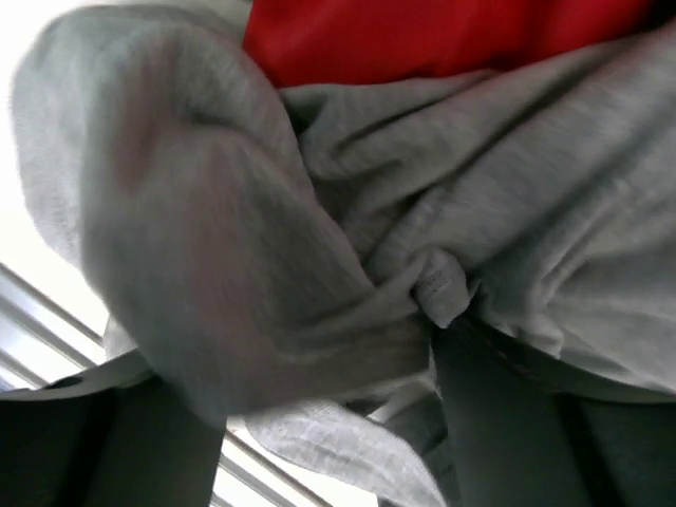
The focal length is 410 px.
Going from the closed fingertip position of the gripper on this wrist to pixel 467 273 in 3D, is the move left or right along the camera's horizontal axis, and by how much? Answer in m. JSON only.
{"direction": "right", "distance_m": 0.037}

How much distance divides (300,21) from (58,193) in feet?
0.259

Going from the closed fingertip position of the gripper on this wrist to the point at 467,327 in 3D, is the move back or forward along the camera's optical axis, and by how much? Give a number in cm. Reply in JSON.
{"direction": "back", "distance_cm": 4.0}

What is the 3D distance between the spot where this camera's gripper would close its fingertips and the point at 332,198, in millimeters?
54

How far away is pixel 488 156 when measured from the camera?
0.097m

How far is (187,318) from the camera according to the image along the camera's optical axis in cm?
8.5

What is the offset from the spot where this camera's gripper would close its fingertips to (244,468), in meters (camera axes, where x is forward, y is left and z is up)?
(0.059, 0.047, -0.089)

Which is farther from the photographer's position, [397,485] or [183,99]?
[397,485]

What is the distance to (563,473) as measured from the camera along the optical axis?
0.202 feet

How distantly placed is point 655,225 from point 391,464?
107mm

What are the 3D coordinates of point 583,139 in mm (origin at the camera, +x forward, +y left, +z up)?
(93, -55, 27)

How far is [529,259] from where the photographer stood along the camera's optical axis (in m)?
0.108

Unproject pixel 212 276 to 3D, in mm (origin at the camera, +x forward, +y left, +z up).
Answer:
(87, 27, -4)

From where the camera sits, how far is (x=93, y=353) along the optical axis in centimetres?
17.9

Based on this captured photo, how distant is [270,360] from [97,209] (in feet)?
0.159

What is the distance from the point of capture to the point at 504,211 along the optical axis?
0.102 meters

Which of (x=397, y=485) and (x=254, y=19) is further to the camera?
(x=397, y=485)

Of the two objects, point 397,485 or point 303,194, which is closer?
point 303,194

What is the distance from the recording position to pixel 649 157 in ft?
0.313

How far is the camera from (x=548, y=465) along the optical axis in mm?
63

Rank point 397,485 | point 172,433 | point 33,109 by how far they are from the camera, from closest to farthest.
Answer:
1. point 172,433
2. point 33,109
3. point 397,485

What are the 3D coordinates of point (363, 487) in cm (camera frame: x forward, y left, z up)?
(15.3, -0.9, -8.5)

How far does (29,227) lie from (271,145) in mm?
119

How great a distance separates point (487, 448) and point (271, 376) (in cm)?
4.9

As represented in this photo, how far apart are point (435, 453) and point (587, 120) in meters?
0.108

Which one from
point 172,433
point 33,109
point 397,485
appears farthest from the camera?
point 397,485

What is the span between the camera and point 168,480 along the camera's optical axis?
8.2 centimetres
